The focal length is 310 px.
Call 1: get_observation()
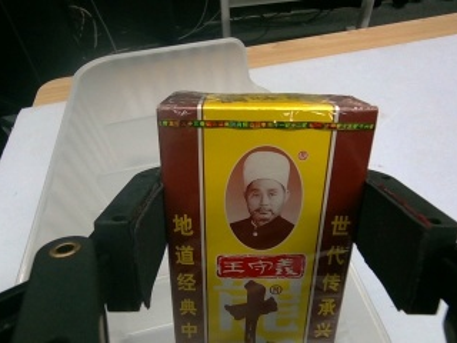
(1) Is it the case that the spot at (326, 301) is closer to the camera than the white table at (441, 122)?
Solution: yes
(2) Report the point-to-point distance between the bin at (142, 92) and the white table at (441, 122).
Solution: 277 mm
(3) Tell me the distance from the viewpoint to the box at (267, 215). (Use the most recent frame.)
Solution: 83 mm
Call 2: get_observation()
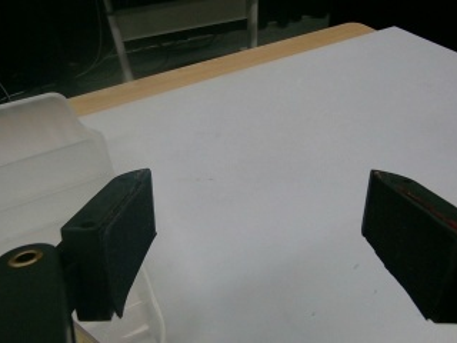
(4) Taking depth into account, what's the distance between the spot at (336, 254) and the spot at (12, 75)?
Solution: 1649 mm
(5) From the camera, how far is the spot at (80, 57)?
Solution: 1538 mm
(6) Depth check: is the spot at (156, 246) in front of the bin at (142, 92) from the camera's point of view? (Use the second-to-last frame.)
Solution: yes
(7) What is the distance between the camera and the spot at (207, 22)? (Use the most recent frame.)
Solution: 1523 mm
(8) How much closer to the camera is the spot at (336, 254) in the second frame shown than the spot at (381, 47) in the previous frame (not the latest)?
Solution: 136 mm
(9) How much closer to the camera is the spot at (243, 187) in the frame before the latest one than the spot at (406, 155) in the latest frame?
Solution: 246 mm
